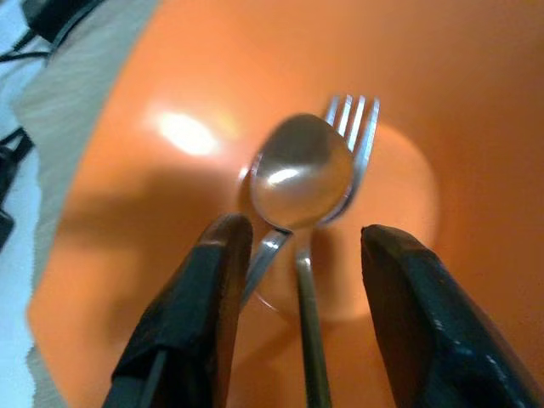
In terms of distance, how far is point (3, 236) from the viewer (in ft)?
0.928

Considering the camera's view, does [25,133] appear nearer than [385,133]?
No

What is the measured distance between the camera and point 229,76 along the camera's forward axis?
0.509ft

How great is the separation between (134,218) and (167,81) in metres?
0.064

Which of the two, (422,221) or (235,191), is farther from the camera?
(235,191)

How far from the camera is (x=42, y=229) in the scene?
0.256 meters

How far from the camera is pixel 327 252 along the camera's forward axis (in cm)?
13.4

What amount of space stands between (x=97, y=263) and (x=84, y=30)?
285 mm

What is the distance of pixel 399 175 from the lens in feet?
0.458

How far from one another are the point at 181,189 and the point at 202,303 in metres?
0.106

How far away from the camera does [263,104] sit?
15.5cm

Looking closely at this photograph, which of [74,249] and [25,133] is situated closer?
[74,249]

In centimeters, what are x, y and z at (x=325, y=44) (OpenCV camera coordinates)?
(2.0, -6.4, 13.6)

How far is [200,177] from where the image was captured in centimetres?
16.4

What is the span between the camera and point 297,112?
0.499 ft

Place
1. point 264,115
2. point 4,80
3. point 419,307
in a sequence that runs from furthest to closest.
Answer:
1. point 4,80
2. point 264,115
3. point 419,307

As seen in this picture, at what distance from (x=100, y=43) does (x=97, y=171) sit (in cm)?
21.2

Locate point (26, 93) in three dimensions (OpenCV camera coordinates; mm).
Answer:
(-227, -102, 310)

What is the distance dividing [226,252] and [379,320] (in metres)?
0.045

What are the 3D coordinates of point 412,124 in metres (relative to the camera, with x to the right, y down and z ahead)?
(0.055, -0.032, 0.139)

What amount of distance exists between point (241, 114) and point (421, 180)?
84 millimetres

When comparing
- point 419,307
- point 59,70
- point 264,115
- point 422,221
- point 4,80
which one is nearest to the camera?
point 419,307

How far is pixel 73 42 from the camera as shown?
318 mm
